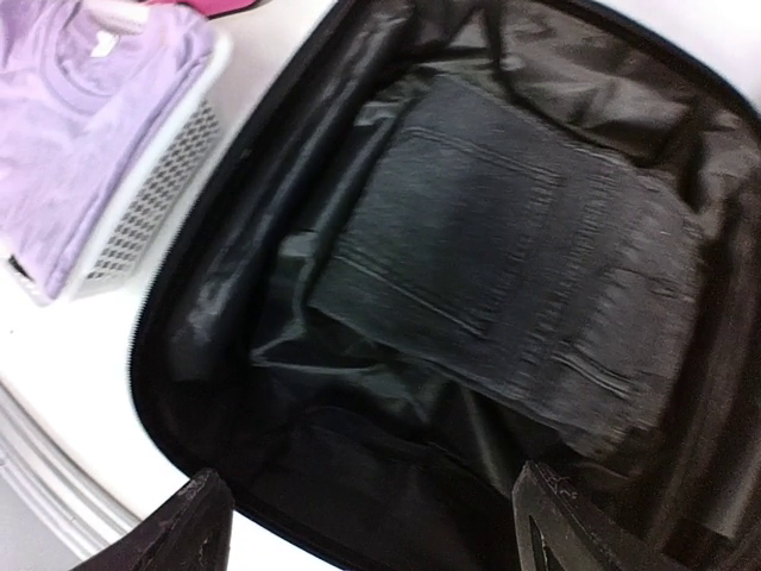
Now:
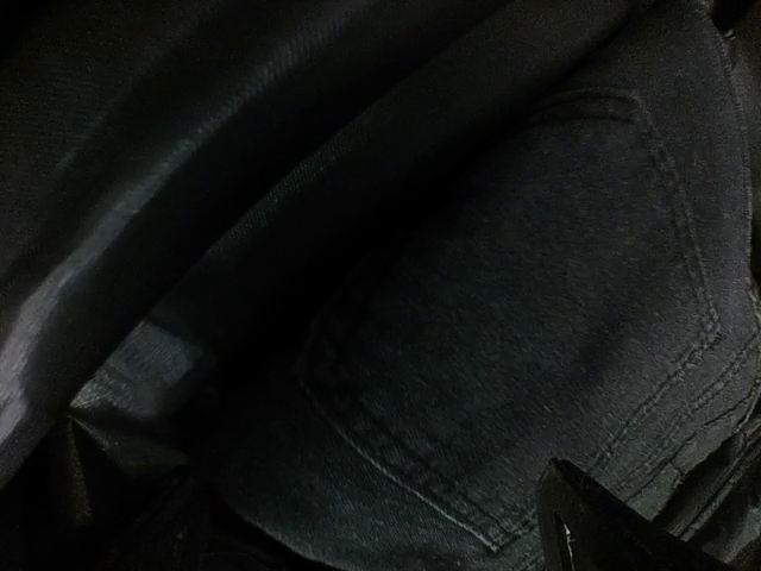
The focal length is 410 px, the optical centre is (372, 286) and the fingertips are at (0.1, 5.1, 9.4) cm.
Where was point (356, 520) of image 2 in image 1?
[374, 306]
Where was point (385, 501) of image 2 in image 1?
[382, 293]
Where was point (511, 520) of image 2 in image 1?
[475, 309]
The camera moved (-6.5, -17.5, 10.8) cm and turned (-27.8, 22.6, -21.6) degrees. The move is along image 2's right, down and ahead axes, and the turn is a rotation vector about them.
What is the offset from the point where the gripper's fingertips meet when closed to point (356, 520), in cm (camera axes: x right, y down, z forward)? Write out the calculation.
Match in image 1: (374, 306)
Lens distortion: noticeable, but triangulation still works here
With the camera's turn undone = (374, 306) rotated by (27.8, -22.6, 21.6) degrees = (229, 53)
Shift in y = 53 − 520 = -467 px
Pixels from centre = 53 − 286 = -233 px
Depth = (focal length × move down − pixels from centre × move ahead) / shift = (410 × (-17.5) − (-233) × 10.8) / (-467) = (-7175 − (-2516.4)) / (-467) = -4658.6 / (-467) = 10.0 cm
Right of the camera ≈ -0.4 cm
Down from the camera ≈ 6.4 cm
From the fingertips = (right, down, depth) − fingertips = (-0.4, 6.4, 10.0) − (0.1, 5.1, 9.4) = (-0.5, 1.3, 0.6) cm
Between the fingers? maybe
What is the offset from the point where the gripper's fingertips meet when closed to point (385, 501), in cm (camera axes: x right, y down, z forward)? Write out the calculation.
Match in image 1: (382, 293)
Lens distortion: noticeable, but triangulation still works here
With the camera's turn undone = (382, 293) rotated by (27.8, -22.6, 21.6) degrees = (244, 42)
Shift in y = 42 − 501 = -459 px
Pixels from centre = 42 − 286 = -244 px
Depth = (focal length × move down − pixels from centre × move ahead) / shift = (410 × (-17.5) − (-244) × 10.8) / (-459) = (-7175 − (-2635.2)) / (-459) = -4539.8 / (-459) = 9.9 cm
Right of the camera ≈ 0.4 cm
Down from the camera ≈ 5.7 cm
From the fingertips = (right, down, depth) − fingertips = (0.4, 5.7, 9.9) − (0.1, 5.1, 9.4) = (0.3, 0.6, 0.5) cm
Between the fingers? yes
